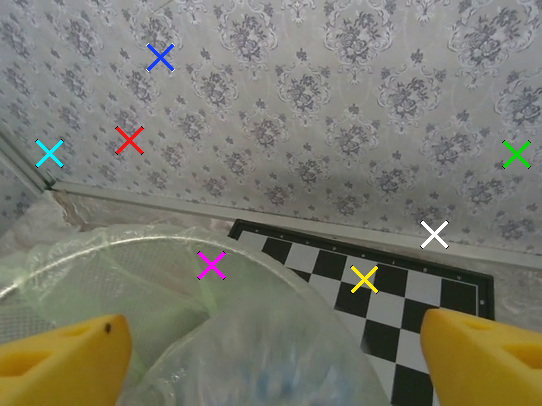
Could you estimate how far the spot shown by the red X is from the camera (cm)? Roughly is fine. 55 cm
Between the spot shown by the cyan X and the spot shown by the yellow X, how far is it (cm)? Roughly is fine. 64 cm
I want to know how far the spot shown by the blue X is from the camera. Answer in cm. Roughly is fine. 41 cm
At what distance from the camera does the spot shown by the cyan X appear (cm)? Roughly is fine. 66 cm
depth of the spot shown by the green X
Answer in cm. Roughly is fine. 37 cm
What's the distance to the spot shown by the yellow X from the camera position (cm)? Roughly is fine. 43 cm
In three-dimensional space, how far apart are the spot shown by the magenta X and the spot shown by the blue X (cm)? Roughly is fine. 31 cm
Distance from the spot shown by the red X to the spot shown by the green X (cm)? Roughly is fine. 55 cm
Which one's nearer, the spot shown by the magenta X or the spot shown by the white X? the spot shown by the magenta X
